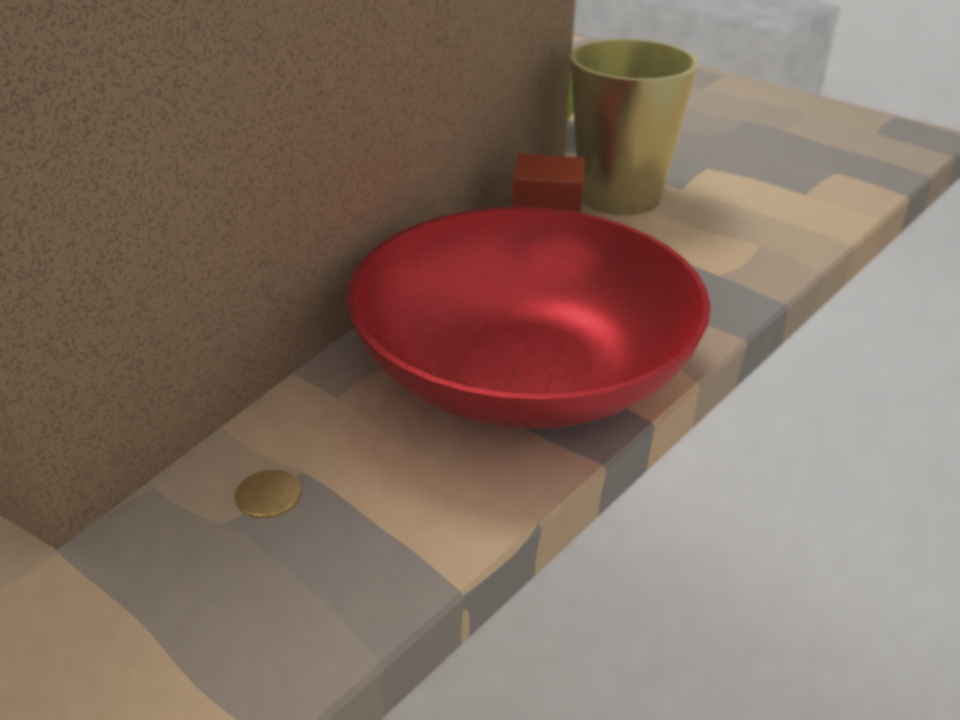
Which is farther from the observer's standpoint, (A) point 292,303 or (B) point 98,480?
(A) point 292,303

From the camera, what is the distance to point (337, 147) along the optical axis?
0.419 metres

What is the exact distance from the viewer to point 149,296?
13.89 inches

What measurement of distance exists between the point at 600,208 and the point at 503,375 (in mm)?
184

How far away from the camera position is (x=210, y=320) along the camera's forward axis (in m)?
0.385

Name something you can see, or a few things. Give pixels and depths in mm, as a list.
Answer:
- coin (268, 494): 376 mm

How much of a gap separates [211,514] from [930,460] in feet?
5.161

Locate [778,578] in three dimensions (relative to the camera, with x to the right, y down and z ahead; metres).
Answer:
(0.450, 0.329, 1.441)

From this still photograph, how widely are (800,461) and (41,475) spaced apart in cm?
150.6

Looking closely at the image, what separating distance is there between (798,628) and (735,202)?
95.6cm

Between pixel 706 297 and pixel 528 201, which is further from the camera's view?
pixel 528 201

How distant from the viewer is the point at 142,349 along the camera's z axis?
0.358 meters

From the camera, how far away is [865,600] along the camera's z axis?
4.623ft

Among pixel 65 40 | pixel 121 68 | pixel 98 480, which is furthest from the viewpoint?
pixel 98 480

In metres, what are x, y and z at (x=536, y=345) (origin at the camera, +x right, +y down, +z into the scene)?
(0.027, -0.007, 0.459)

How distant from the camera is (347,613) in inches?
13.06

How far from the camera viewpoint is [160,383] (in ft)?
1.222

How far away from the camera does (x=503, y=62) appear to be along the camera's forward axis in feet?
1.702
